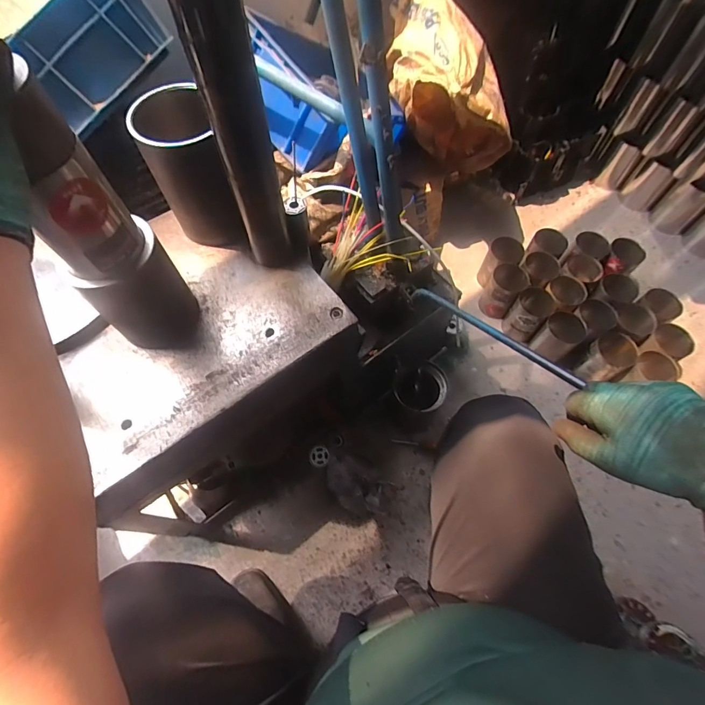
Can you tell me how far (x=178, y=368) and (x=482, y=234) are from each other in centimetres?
106.7

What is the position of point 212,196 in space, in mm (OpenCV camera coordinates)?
(-205, -229, 577)

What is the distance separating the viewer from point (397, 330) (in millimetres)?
785

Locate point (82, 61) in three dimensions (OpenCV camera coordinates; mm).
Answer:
(-385, -414, 559)

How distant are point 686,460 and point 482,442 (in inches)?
7.37

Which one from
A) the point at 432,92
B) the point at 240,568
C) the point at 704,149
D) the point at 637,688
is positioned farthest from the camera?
the point at 704,149

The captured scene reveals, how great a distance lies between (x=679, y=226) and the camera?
1298 mm

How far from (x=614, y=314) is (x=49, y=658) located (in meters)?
1.153

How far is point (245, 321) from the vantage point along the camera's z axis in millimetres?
592

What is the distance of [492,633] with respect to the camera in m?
0.353

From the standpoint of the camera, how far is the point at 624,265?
3.455 ft

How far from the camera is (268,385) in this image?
2.816ft

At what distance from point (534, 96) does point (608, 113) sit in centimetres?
26.6

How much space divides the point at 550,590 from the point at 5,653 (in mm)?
470

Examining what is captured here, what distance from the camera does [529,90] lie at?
1169 mm

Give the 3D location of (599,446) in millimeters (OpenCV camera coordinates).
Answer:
(230, 88, 365)

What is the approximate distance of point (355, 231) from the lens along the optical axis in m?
0.712

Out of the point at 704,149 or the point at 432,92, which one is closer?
the point at 432,92

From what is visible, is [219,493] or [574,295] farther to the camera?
[574,295]

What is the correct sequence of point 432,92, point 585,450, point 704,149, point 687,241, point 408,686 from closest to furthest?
point 408,686
point 585,450
point 432,92
point 704,149
point 687,241

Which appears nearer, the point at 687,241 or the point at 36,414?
the point at 36,414

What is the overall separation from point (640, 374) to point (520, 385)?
0.260 meters

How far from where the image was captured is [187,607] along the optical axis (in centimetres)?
41.7
